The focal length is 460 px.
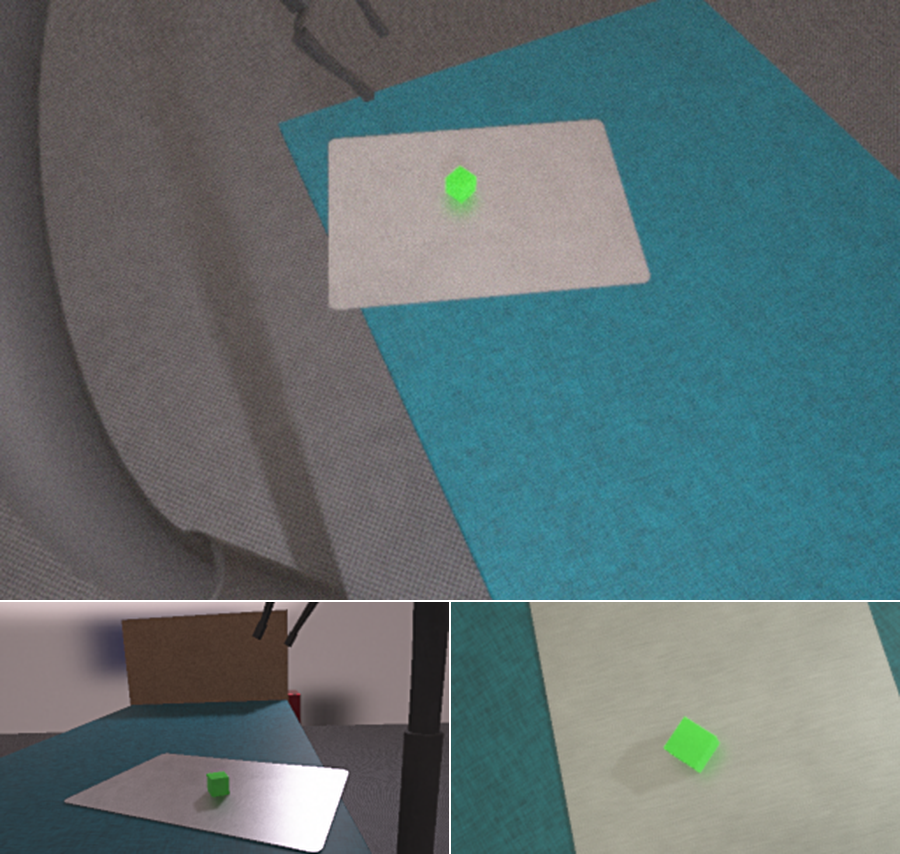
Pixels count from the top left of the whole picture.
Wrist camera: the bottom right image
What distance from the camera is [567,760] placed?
434 millimetres

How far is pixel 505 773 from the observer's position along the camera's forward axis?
1.463 ft

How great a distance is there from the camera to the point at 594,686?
17.47 inches

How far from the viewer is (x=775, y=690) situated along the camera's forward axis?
409 mm

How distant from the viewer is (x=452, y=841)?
1.450 feet
